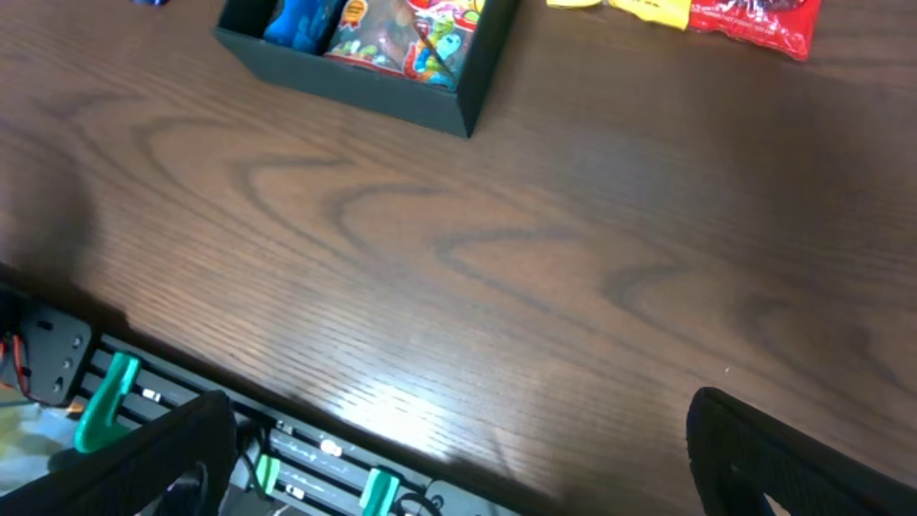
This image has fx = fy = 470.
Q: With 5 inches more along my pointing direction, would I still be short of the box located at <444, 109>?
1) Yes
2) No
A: 1)
